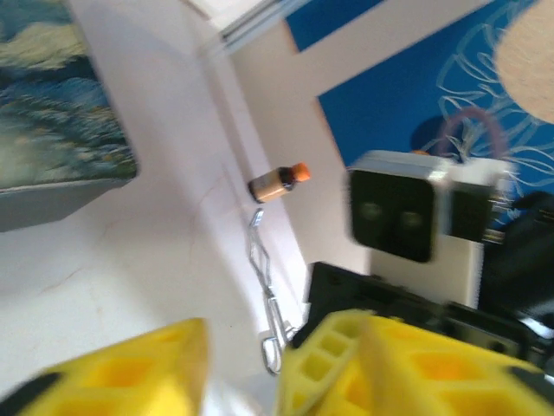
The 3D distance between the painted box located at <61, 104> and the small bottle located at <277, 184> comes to 0.369 m.
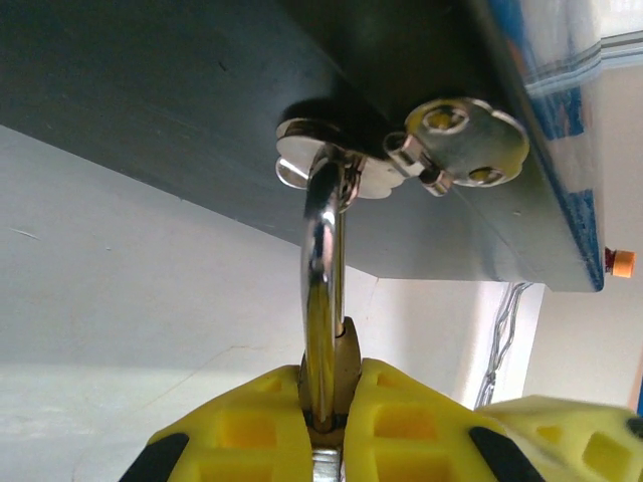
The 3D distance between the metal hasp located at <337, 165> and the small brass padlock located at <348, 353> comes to 0.043 m.
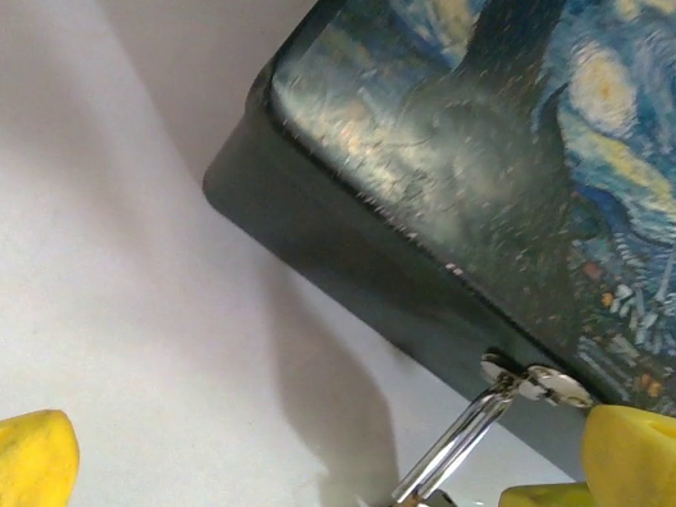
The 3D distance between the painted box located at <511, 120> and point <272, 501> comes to 0.156 m.
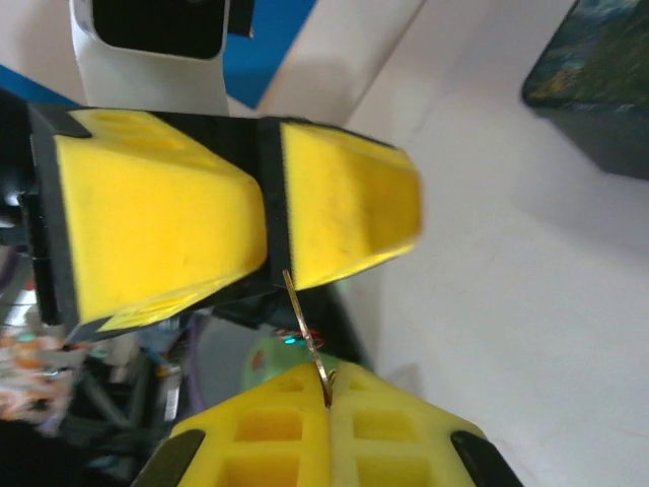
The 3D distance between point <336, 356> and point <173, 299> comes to 0.349 m.
